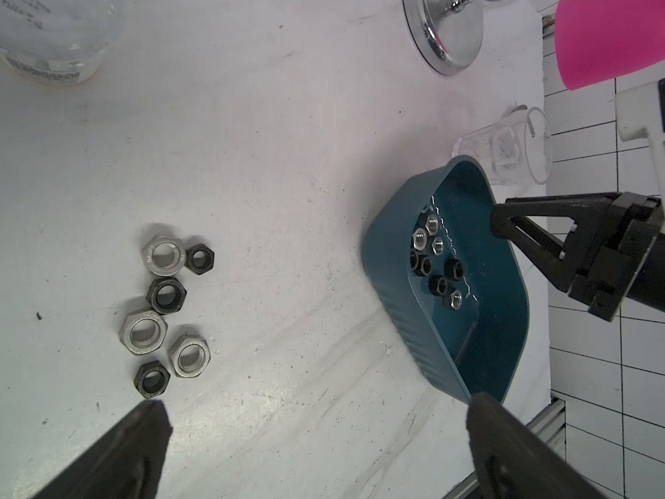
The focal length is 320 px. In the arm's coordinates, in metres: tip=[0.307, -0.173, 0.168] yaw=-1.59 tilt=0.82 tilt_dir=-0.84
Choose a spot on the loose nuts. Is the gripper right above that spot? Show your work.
Loose nuts: at (141, 332)
Where the gripper would land: (169, 320)
Gap right in the picture ~ -0.016 m
Gap up in the picture ~ -0.004 m
Picture right, in the arm's axes = (cos(yaw), sin(yaw)) = (cos(-1.59), sin(-1.59)) = (-0.019, -1.000)
Picture up, in the arm's axes = (-sin(yaw), cos(yaw)) = (1.000, -0.019)
Move = gap right * picture right + gap up * picture up = -0.016 * (-0.019, -1.000) + (-0.004) * (1.000, -0.019) = (-0.004, 0.016) m
Goal = tip + move = (0.307, -0.173) + (-0.004, 0.016) = (0.303, -0.157) m
Distance to move = sqrt((-0.004)**2 + 0.016**2) = 0.016 m
Lined up (within 0.02 m)? 0.016 < 0.02, so yes
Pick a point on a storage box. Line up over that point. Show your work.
Storage box: at (388, 278)
Where the gripper would land: (169, 320)
Gap right in the picture ~ 0.172 m
Gap up in the picture ~ 0.020 m
Picture right, in the arm's axes = (cos(yaw), sin(yaw)) = (cos(-1.59), sin(-1.59)) = (-0.019, -1.000)
Picture up, in the arm's axes = (-sin(yaw), cos(yaw)) = (1.000, -0.019)
Move = gap right * picture right + gap up * picture up = 0.172 * (-0.019, -1.000) + 0.020 * (1.000, -0.019) = (0.017, -0.172) m
Goal = tip + move = (0.307, -0.173) + (0.017, -0.172) = (0.324, -0.345) m
Distance to move = sqrt(0.017**2 + (-0.172)**2) = 0.173 m
Lined up before the move (within 0.02 m)? 0.173 >= 0.02, so no
